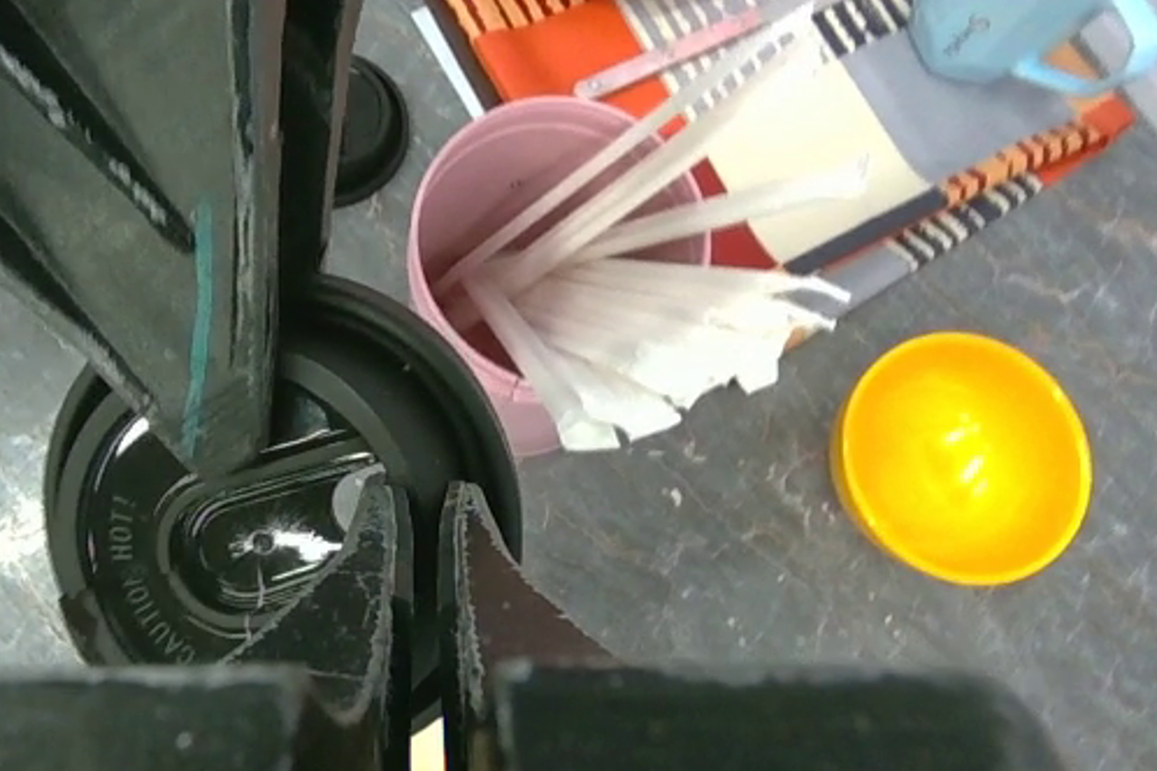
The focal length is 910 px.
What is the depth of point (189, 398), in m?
0.14
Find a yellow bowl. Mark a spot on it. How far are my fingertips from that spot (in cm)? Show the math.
Where the fingertips would meet: pixel (432, 505), depth: about 14.9 cm
Yellow bowl: pixel (963, 467), depth: about 42.9 cm
Forward = object depth - fingertip depth = 42.9 - 14.9 = 28.0 cm
Right of the fingertips: about 24.9 cm
Down from the fingertips: about 2.2 cm
Straight-line distance = sqrt(forward^2 + right^2 + down^2) = sqrt(28.0^2 + 24.9^2 + 2.2^2) = 37.5 cm
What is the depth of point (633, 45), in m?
0.50
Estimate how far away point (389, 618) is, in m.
0.09
